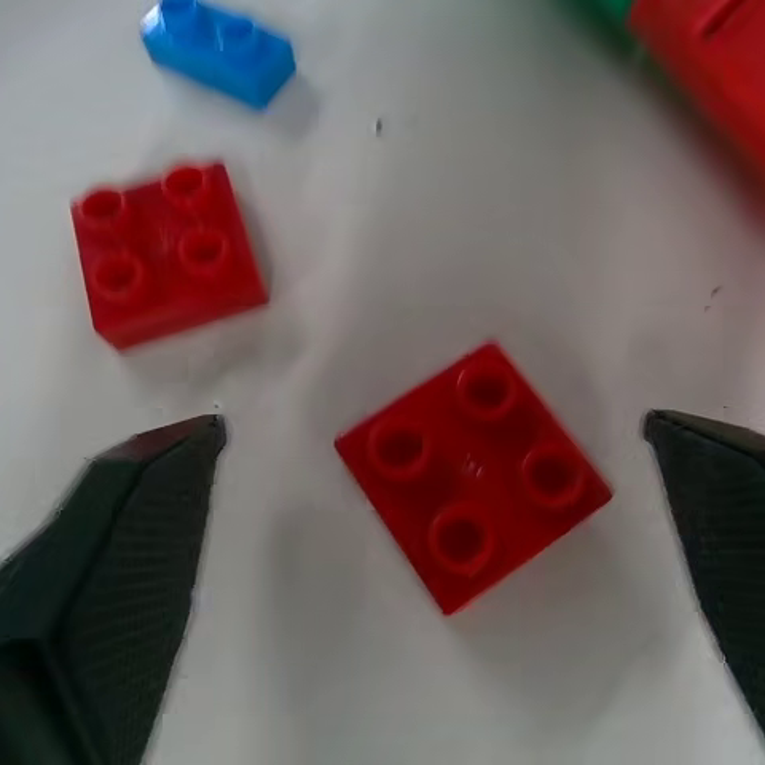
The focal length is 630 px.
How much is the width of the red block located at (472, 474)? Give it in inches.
Just about 1.3 in.
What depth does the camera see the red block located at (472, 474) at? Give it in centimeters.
Roughly 10.5 cm.
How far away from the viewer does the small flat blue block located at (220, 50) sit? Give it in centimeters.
Somewhere near 15.6 cm.
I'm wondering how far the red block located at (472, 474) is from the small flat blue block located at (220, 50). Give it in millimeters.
About 124 mm, straight-line.
